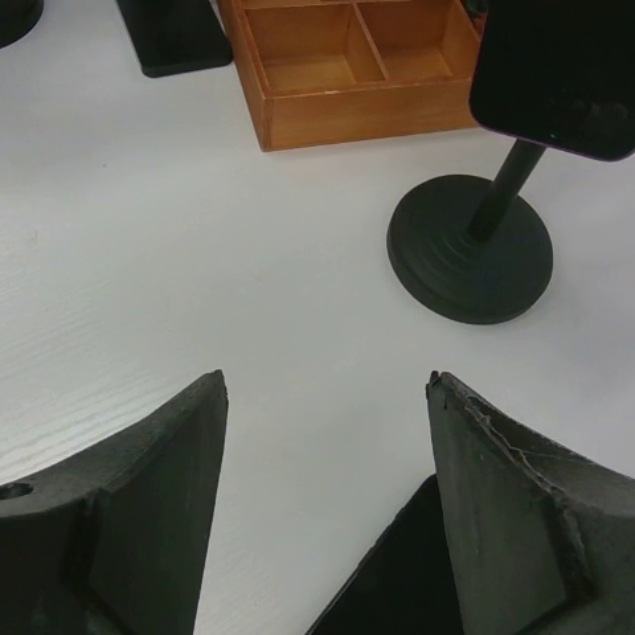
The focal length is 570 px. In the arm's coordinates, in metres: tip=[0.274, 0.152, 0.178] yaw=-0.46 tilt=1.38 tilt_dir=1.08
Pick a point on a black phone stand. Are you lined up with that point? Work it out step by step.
Black phone stand: at (470, 252)
Going straight down, the gripper lands at: (279, 504)
Offset right in the picture ≈ 0.113 m
Offset up in the picture ≈ 0.155 m
Picture right, in the arm's axes = (cos(yaw), sin(yaw)) = (cos(-0.46), sin(-0.46)) = (0.896, -0.444)
Picture up, in the arm's axes = (-sin(yaw), cos(yaw)) = (0.444, 0.896)
Move = offset right × picture right + offset up × picture up = 0.113 × (0.896, -0.444) + 0.155 × (0.444, 0.896) = (0.170, 0.089) m
Goal = tip + move = (0.274, 0.152) + (0.170, 0.089) = (0.444, 0.241) m
Distance to move = √(0.170² + 0.089²) = 0.192 m
Lined up (within 0.02 m)? 0.192 ≥ 0.02, so no
